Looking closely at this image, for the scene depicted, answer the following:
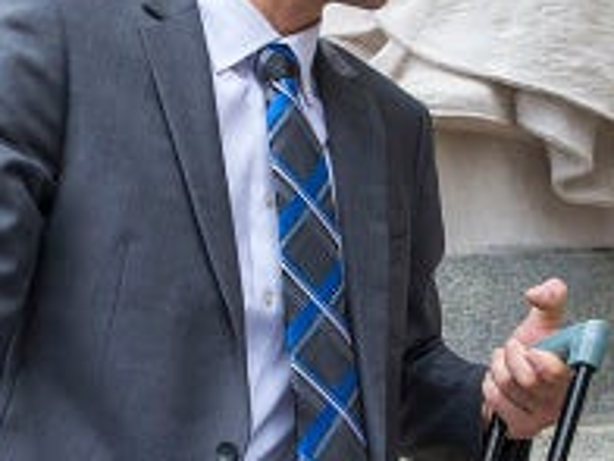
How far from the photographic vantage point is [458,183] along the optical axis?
4.61 metres

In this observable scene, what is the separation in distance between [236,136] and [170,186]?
15cm

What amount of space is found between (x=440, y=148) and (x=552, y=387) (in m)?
2.42

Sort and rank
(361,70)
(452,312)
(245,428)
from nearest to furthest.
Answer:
(245,428) → (361,70) → (452,312)

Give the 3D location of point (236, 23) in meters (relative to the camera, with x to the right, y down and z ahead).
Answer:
(-0.09, -0.27, 2.23)

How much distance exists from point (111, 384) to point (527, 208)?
9.22ft

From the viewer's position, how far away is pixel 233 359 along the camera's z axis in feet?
6.60

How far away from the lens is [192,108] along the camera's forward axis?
2.11 meters

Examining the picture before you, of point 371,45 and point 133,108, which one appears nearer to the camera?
point 133,108

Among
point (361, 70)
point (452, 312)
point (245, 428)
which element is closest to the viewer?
point (245, 428)

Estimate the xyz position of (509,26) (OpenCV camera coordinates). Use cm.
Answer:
(52, -53, 450)

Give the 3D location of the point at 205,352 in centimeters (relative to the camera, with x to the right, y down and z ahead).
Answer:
(-12, 14, 201)

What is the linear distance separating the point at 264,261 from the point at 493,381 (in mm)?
377

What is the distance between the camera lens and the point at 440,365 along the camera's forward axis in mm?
2482

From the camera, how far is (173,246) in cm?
204

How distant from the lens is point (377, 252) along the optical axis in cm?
221

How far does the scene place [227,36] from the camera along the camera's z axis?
7.30 ft

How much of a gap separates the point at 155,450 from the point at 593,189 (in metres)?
2.82

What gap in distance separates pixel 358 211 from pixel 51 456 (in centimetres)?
52

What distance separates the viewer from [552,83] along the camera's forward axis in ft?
14.5

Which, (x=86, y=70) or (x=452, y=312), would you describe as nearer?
(x=86, y=70)

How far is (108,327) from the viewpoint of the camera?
201 cm

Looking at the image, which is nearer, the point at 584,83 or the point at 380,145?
the point at 380,145
